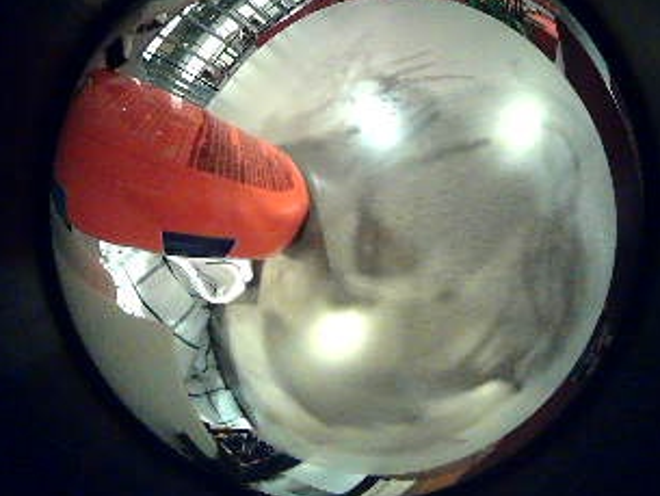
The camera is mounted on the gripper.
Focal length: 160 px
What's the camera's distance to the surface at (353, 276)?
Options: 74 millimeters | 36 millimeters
74 millimeters
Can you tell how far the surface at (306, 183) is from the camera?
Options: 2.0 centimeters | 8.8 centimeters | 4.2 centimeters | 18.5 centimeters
8.8 centimeters
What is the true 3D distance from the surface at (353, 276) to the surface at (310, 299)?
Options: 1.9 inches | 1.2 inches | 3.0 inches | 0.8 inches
1.2 inches
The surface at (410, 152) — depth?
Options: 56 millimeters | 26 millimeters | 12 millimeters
56 millimeters
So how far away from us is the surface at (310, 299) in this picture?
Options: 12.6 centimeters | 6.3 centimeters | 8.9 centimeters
8.9 centimeters
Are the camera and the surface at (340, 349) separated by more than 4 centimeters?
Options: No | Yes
Yes
